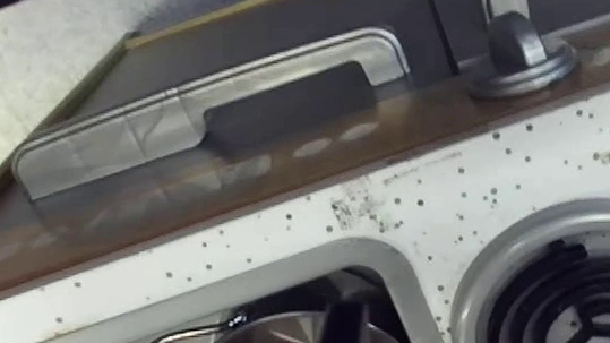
> What's the camera's distance to the spot at pixel (487, 299) in cm?
38.0 cm
> The spot at pixel (19, 285) is less than 20 cm from camera, true? Return a boolean.
False
> Of the spot at pixel (535, 130) and the spot at pixel (82, 165), which sits deeper in the scene?
The spot at pixel (82, 165)
> Which lies at a shorter distance from the camera: the spot at pixel (79, 41) or the spot at pixel (334, 57)?
The spot at pixel (334, 57)
> How far into the scene is the spot at pixel (6, 306), counting from the camera in cm?
40.7 cm
> how far apart the spot at pixel (19, 285) and the spot at pixel (6, 306)
(Unit: cm)
1.1 cm
